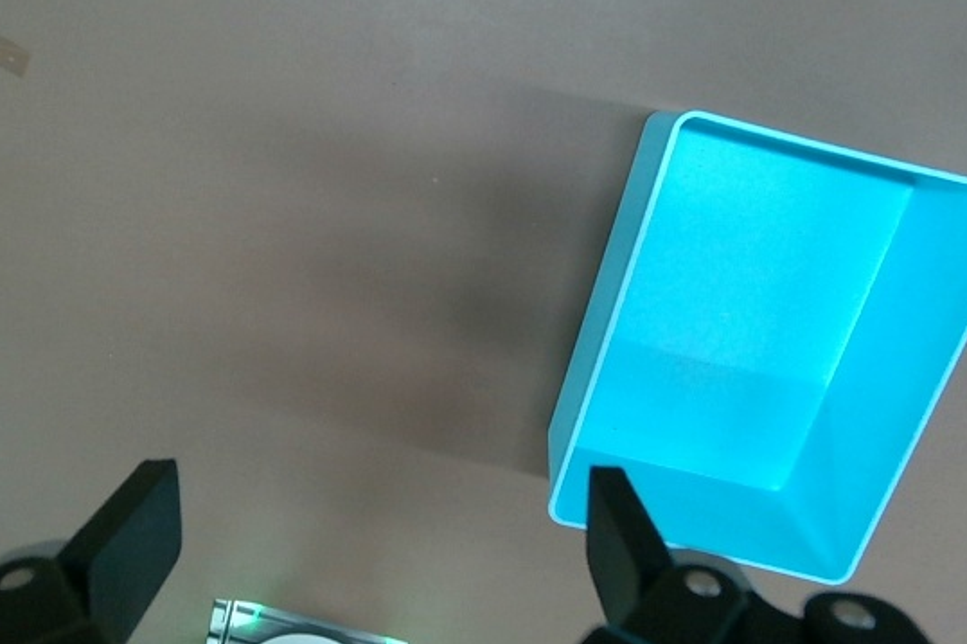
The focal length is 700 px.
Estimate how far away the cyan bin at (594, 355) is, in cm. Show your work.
Actual size: about 32.5 cm
Opposite edges: (725, 557), (826, 145)
Size in the image = sqrt((826 - 725)^2 + (557 - 145)^2) = 424 px
Depth = focal length * actual size / size in the image = 700 * 32.5 / 424 = 53.7 cm
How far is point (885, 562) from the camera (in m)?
0.64
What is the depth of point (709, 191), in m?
0.55
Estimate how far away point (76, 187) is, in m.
0.58
